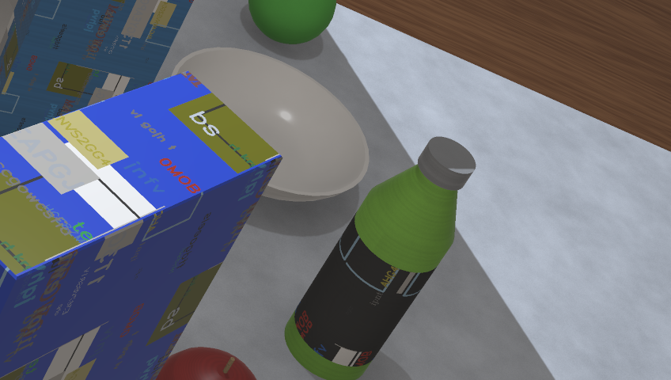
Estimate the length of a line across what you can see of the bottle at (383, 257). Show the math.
Actual span ≈ 5.5 cm
Edges: (345, 231), (424, 284)
Span in the image = √((424 − 345)² + (284 − 231)²) = 95 px
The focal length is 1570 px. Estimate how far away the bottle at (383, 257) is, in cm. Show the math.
Distance from the camera = focal length × actual span ÷ span in the image = 1570 × 5.5 ÷ 95 = 90.9 cm
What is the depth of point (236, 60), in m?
1.105
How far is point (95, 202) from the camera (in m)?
0.603
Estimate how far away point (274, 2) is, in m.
1.160
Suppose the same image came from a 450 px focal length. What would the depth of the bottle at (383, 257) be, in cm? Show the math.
Distance from the camera = focal length × actual span ÷ span in the image = 450 × 5.5 ÷ 95 = 26.1 cm
